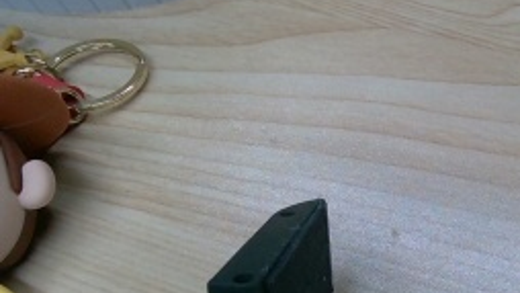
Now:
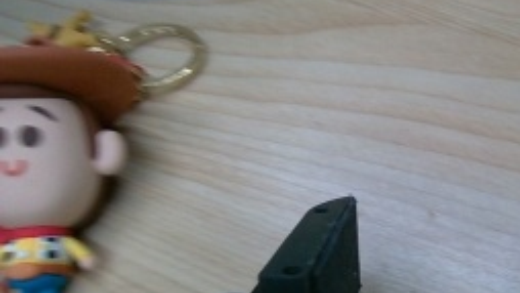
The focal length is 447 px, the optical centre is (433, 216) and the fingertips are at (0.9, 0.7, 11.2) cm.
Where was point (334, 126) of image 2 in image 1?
[290, 142]
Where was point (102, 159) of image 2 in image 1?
[25, 193]
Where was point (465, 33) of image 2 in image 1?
[427, 37]
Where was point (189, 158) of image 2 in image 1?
[131, 185]
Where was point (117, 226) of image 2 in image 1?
[51, 264]
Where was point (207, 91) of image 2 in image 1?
[151, 110]
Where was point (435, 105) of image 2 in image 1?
[396, 115]
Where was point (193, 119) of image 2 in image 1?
[136, 142]
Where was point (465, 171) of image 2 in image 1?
[430, 184]
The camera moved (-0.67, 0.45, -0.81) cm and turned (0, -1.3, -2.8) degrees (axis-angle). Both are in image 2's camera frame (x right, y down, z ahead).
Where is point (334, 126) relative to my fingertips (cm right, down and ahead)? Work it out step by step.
Same point in image 1: (290, 142)
Lens distortion: small
Without the rotation = (290, 142) rotated by (0, 1.3, 2.8) degrees = (305, 136)
Parallax in x = 305 - 334 = -29 px
Pixels from centre = 305 - 433 = -128 px
Depth = (focal length * move right - pixels from centre * move ahead) / parallax = (447 * (-0.67) - (-128) * (-0.81)) / (-29) = (-299.49 - 103.68) / (-29) = -403.17 / (-29) = 13.9 cm
Right of the camera = (x - centre x) * depth / focal length = (334 - 433) * 13.9 / 447 = -3.1 cm
Down from the camera = (y - centre y) * depth / focal length = (126 - 216) * 13.9 / 447 = -2.8 cm
Offset = (right, down, depth) - fingertips = (-3.1, -2.8, 13.9) - (0.9, 0.7, 11.2) = (-4.0, -3.5, 2.7) cm
Between the fingers? no
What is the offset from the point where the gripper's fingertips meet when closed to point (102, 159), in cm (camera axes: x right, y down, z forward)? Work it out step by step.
Same point in image 1: (25, 193)
Lens distortion: small
Without the rotation = (25, 193) rotated by (0, 1.3, 2.8) degrees = (45, 174)
Parallax in x = 45 - 102 = -57 px
Pixels from centre = 45 - 433 = -388 px
Depth = (focal length * move right - pixels from centre * move ahead) / parallax = (447 * (-0.67) - (-388) * (-0.81)) / (-57) = (-299.49 - 314.28) / (-57) = -613.77 / (-57) = 10.8 cm
Right of the camera = (x - centre x) * depth / focal length = (102 - 433) * 10.8 / 447 = -8.0 cm
Down from the camera = (y - centre y) * depth / focal length = (159 - 216) * 10.8 / 447 = -1.4 cm
Offset = (right, down, depth) - fingertips = (-8.0, -1.4, 10.8) - (0.9, 0.7, 11.2) = (-8.9, -2.1, -0.4) cm
Between the fingers? no
